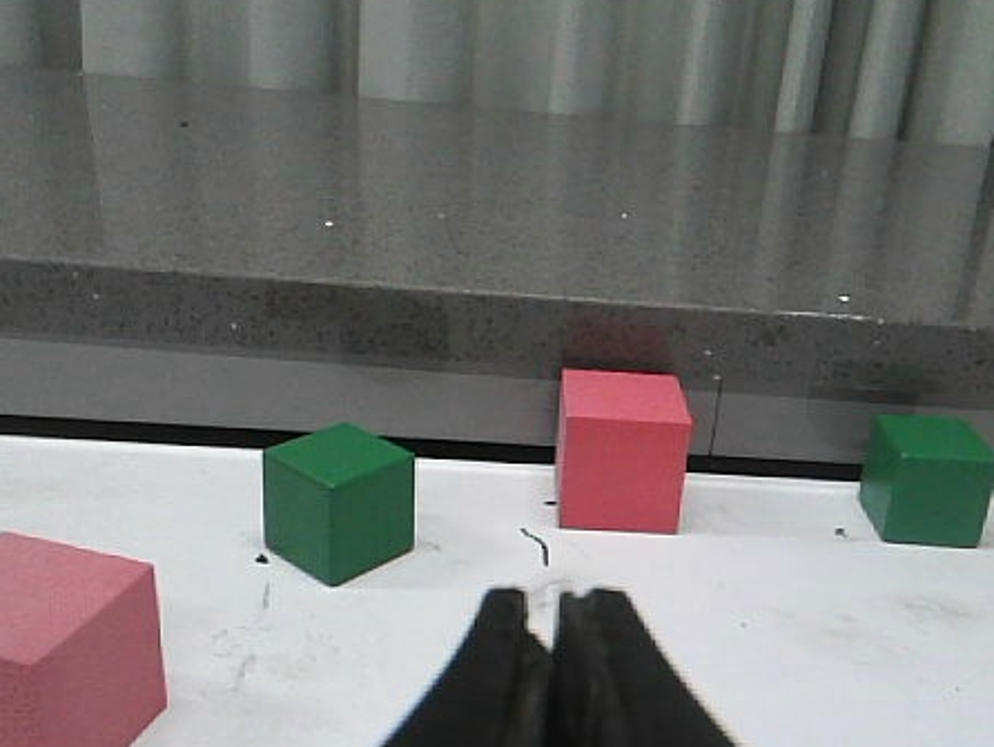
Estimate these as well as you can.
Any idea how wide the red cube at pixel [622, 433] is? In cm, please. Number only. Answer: 6.0
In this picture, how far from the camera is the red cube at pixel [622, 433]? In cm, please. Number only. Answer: 50.6
